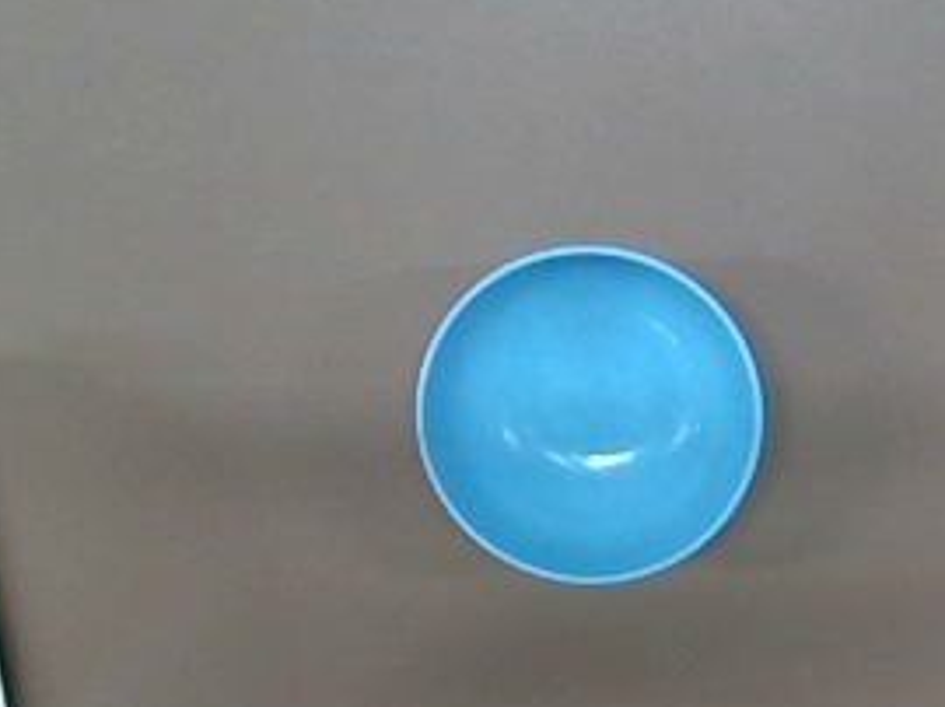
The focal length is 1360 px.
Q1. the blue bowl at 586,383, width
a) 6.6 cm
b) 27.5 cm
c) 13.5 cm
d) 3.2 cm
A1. c

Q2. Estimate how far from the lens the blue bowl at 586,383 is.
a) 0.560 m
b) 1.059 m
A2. a

